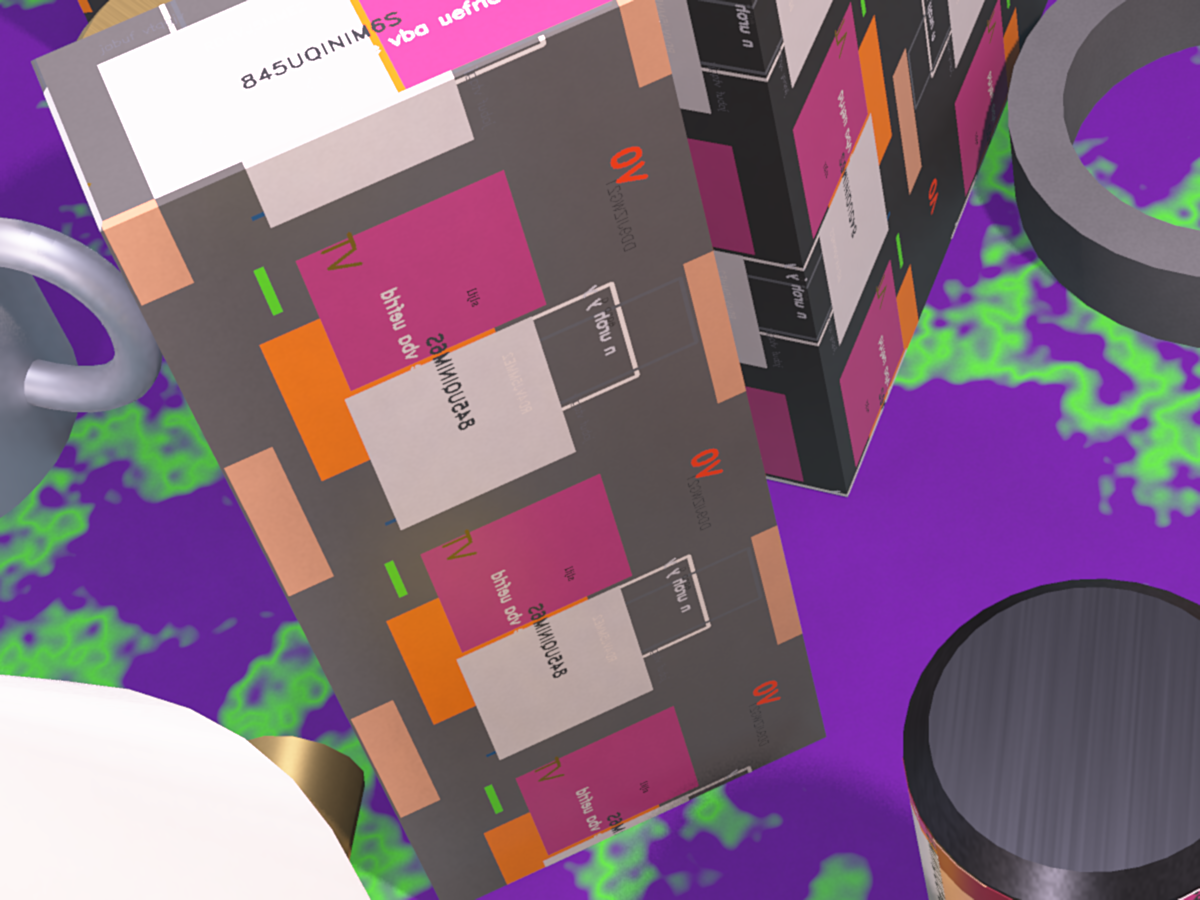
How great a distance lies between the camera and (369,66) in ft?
1.248

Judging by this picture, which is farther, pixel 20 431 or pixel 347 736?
pixel 20 431

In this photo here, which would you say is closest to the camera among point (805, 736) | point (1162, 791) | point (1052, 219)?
point (1162, 791)

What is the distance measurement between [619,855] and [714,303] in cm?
14.7

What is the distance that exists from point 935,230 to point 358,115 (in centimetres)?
24.4

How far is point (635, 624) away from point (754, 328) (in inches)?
2.99

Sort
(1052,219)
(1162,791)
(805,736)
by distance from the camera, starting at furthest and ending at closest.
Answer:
1. (1052,219)
2. (805,736)
3. (1162,791)

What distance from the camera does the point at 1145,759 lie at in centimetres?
38.2

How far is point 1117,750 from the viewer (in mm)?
383

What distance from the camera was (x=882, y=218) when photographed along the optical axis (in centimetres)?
55.8

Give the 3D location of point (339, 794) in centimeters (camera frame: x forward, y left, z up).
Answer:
(53.6, 5.0, -6.6)

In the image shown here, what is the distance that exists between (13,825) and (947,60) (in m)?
0.375

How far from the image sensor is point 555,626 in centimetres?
48.2

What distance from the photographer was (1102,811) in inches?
14.90

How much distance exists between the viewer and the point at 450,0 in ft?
1.263

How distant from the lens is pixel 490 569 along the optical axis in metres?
0.462

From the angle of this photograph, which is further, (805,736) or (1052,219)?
(1052,219)

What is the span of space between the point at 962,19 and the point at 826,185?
0.268 ft

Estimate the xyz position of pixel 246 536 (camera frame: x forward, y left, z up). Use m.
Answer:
(0.600, 0.076, -0.019)

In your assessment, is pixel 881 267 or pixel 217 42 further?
pixel 881 267

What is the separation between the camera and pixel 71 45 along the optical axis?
39.3cm

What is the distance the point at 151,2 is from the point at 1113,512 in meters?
0.215

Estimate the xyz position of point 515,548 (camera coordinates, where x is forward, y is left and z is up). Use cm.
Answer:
(46.1, 1.4, -1.6)
